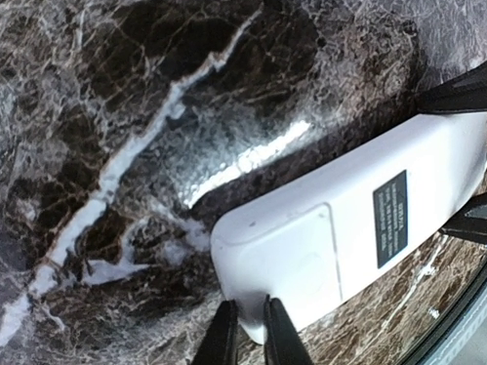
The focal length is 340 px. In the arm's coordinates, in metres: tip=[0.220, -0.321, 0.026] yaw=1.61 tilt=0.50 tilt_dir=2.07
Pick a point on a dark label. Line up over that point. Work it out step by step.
Dark label: at (391, 196)
Where the gripper would land: (251, 312)
Error right in the picture ≈ 0.051 m
Error up in the picture ≈ 0.029 m
Picture right, in the arm's axes = (cos(yaw), sin(yaw)) = (cos(1.61), sin(1.61)) = (-0.039, 0.999)
Picture up, in the arm's axes = (-sin(yaw), cos(yaw)) = (-0.999, -0.039)
Move = error right × picture right + error up × picture up = 0.051 × (-0.039, 0.999) + 0.029 × (-0.999, -0.039) = (-0.031, 0.050) m
New position = tip + move = (0.220, -0.321) + (-0.031, 0.050) = (0.189, -0.271) m
Distance to move = √((-0.031)² + 0.050²) = 0.059 m
Lined up already (within 0.02 m)? 0.059 ≥ 0.02, so no
